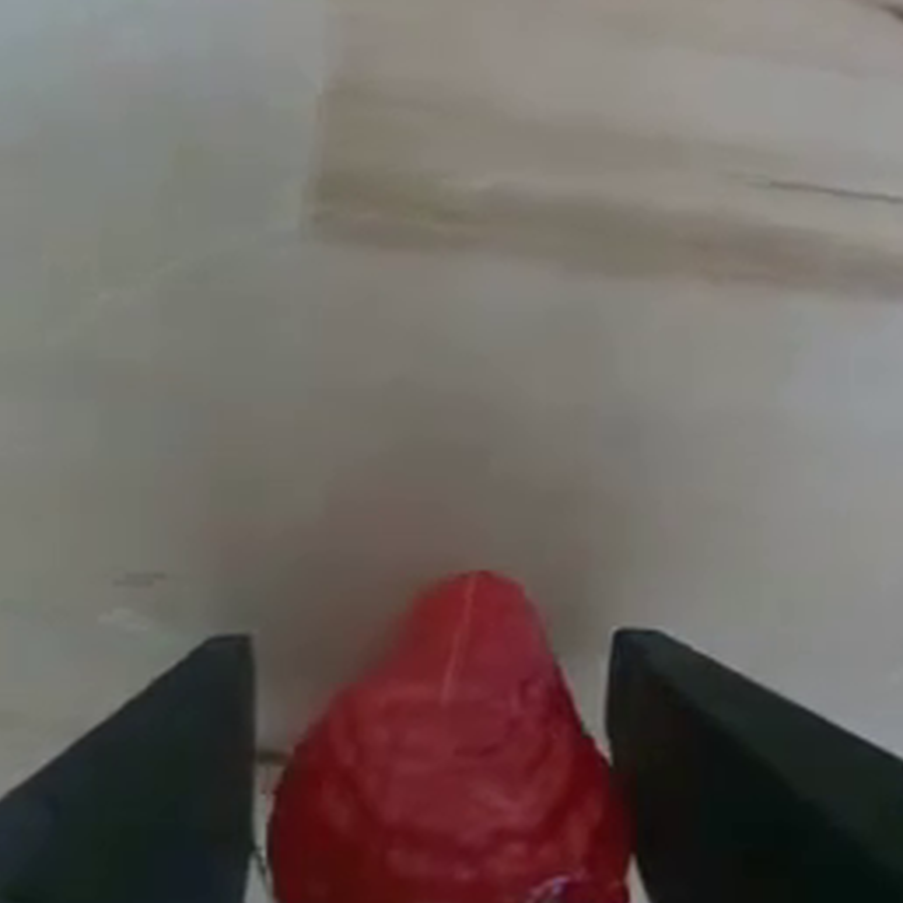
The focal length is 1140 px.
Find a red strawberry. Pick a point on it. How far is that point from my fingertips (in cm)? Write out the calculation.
Where the fingertips would meet: at (437, 674), depth ≈ 10.9 cm
Red strawberry: at (449, 771), depth ≈ 9.2 cm
Forward = object depth - fingertip depth = 9.2 - 10.9 = -1.7 cm
Right of the fingertips ≈ -0.1 cm
Down from the fingertips ≈ 0.5 cm
Total distance = sqrt(forward^2 + right^2 + down^2) = sqrt((-1.7)^2 + (-0.1)^2 + 0.5^2) = 1.8 cm
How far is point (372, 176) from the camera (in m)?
0.098
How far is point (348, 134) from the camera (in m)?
0.097
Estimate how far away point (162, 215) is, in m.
0.098
